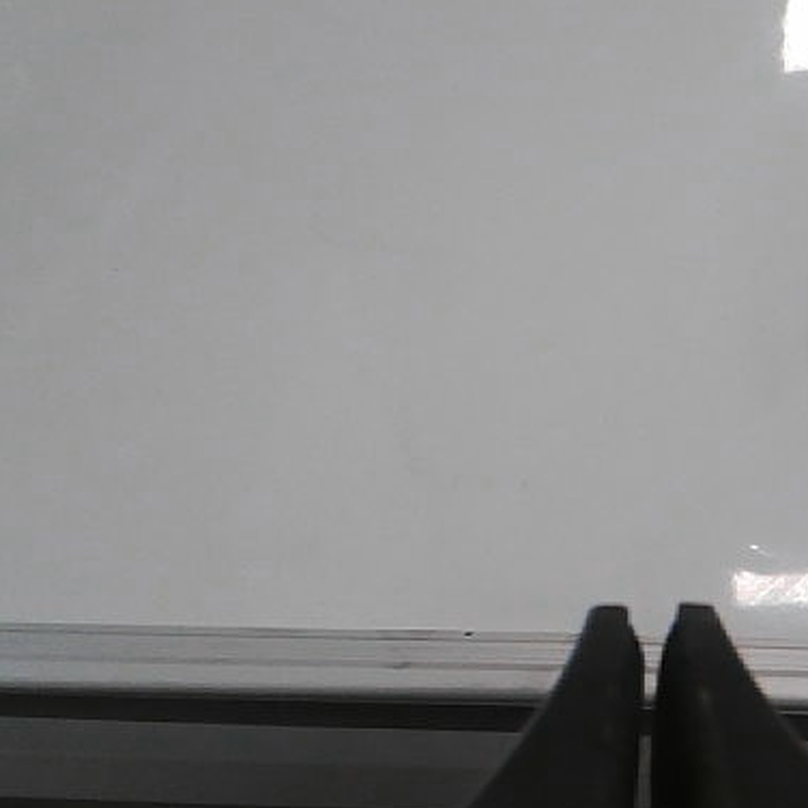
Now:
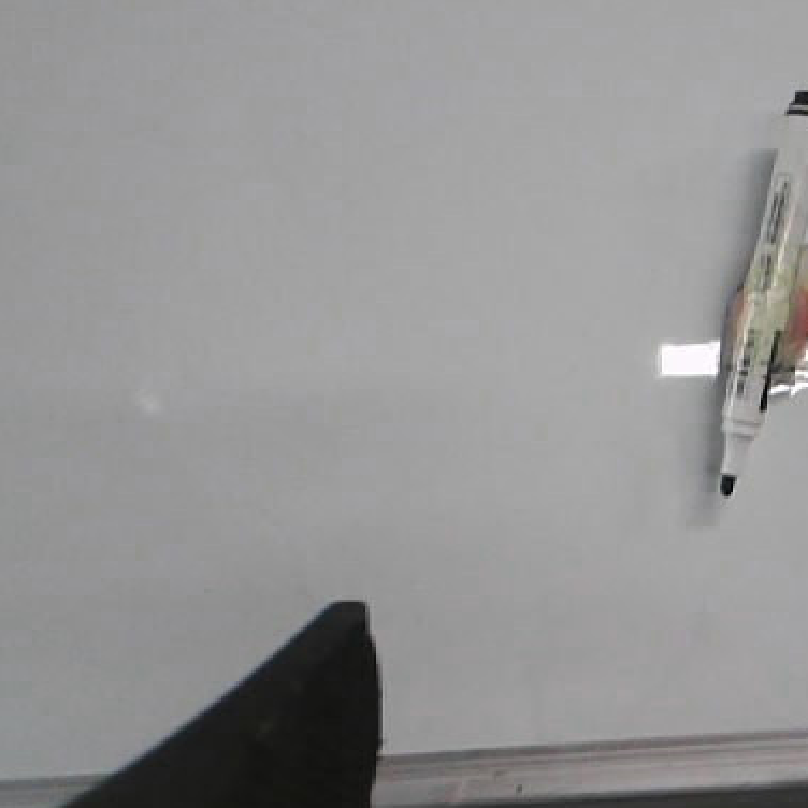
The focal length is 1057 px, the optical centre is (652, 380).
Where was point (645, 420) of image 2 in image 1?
[778, 296]
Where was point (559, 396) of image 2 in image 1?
[688, 266]
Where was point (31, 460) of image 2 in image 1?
[144, 289]
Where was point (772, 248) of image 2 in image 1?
out of view
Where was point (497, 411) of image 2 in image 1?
[621, 276]
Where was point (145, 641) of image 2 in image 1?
[225, 480]
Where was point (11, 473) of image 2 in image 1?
[123, 300]
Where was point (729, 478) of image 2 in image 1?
out of view
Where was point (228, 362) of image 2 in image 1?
[355, 211]
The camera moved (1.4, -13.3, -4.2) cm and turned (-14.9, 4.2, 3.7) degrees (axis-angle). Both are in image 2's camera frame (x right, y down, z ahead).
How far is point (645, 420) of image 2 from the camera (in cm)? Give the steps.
In image 1: (778, 296)
Lens distortion: small
Corrected for the turn = (778, 296) rotated by (14.9, -4.2, -3.7) degrees = (689, 2)
Parallax in y = 2 - 420 = -418 px
Pixels from centre = 2 - 380 = -378 px
Depth = (focal length * move down - pixels from centre * move ahead) / parallax = (1057 * (-13.3) - (-378) * (-4.2)) / (-418) = (-14058.1 - 1587.6) / (-418) = -15645.7 / (-418) = 37.4 cm
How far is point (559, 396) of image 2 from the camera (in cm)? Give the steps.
In image 1: (688, 266)
Lens distortion: small
Corrected for the turn = (688, 266) rotated by (14.9, -4.2, -3.7) degrees = (593, -27)
Parallax in y = -27 - 396 = -423 px
Pixels from centre = -27 - 380 = -407 px
Depth = (focal length * move down - pixels from centre * move ahead) / parallax = (1057 * (-13.3) - (-407) * (-4.2)) / (-423) = (-14058.1 - 1709.4) / (-423) = -15767.5 / (-423) = 37.3 cm
